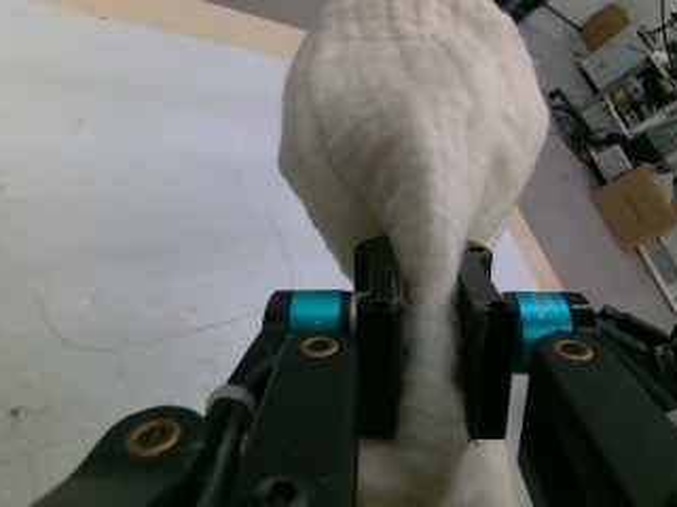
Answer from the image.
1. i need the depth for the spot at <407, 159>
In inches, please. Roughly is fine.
4 inches
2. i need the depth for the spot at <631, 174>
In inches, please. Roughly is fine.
107 inches
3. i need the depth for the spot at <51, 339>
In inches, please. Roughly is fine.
9 inches
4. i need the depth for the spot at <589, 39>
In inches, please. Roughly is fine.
160 inches
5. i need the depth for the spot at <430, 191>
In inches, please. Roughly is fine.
4 inches
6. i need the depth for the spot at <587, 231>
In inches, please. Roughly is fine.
102 inches
